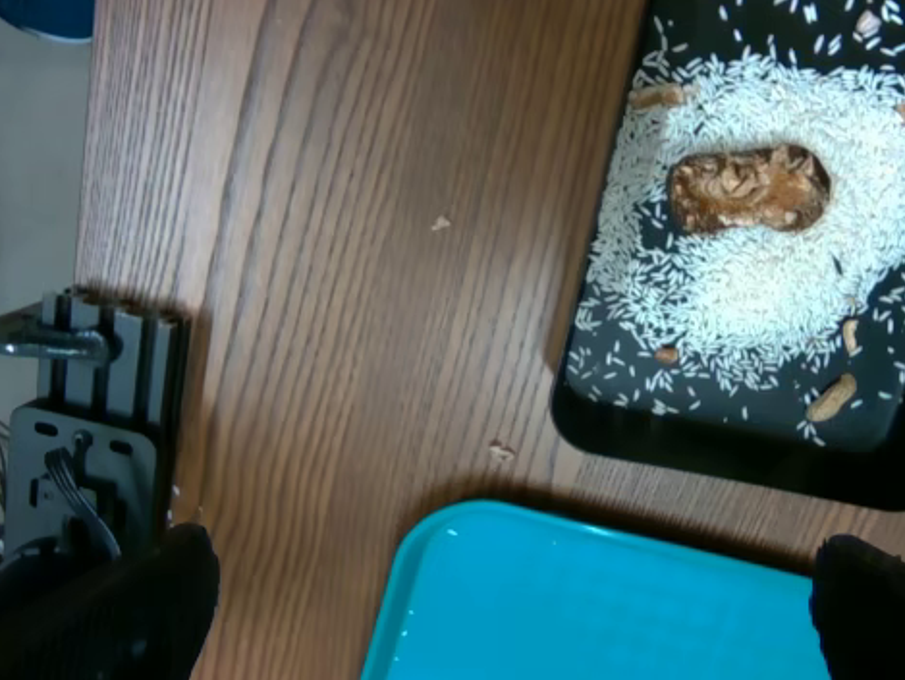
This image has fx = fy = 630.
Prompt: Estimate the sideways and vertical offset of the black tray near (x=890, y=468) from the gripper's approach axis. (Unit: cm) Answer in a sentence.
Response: It's 18.4 cm right and 12.0 cm down in the gripper's frame.

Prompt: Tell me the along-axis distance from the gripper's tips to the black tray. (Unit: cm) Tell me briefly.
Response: Roughly 17.7 cm.

